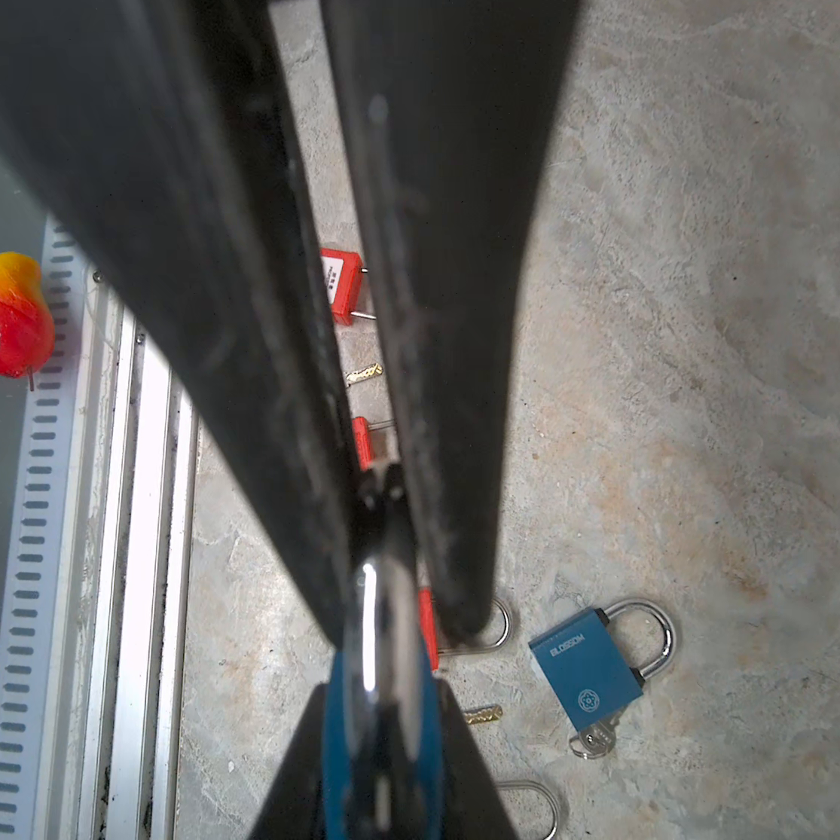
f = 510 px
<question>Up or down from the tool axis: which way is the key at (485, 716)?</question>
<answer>down</answer>
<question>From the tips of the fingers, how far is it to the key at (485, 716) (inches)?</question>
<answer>8.7</answer>
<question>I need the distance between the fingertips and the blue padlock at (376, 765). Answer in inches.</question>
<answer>1.3</answer>
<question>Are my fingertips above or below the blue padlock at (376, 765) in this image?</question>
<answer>above</answer>
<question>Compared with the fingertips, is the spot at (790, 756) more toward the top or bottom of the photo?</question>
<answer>bottom</answer>
